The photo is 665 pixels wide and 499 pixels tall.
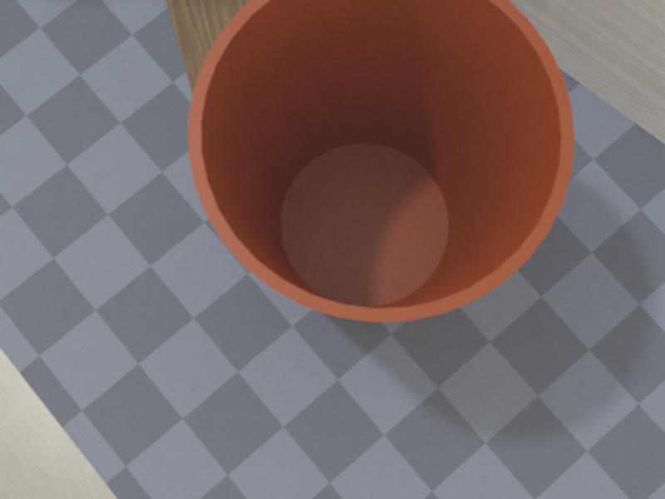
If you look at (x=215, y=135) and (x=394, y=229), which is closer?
(x=215, y=135)

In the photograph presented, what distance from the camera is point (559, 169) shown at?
199 millimetres

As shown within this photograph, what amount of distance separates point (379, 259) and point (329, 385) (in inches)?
1.72

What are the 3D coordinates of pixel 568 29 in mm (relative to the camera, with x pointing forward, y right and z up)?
(284, 75, 70)

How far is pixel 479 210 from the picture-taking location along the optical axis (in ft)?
0.848

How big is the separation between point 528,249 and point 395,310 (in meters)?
0.032

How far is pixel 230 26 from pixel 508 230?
3.26 inches

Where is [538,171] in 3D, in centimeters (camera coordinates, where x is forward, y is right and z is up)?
(21.3, 4.9, 1.9)

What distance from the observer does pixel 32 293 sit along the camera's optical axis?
291mm

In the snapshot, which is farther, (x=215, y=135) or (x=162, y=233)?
(x=162, y=233)

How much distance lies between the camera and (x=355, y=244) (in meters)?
0.291

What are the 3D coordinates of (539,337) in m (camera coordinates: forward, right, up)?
(0.289, 0.067, -0.028)

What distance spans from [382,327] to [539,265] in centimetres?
5.6

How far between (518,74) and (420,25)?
30 mm

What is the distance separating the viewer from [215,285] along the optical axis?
0.292 m

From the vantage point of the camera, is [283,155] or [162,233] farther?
[162,233]

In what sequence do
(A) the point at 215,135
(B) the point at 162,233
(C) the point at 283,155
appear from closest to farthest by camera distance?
(A) the point at 215,135, (C) the point at 283,155, (B) the point at 162,233

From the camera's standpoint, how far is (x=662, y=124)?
0.293 metres

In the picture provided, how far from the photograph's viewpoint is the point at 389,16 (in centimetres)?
22.8

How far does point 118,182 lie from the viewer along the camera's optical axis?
0.979ft

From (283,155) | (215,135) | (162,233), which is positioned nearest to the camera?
(215,135)

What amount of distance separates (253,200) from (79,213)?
7.6 cm

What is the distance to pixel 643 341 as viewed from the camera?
28.9 cm
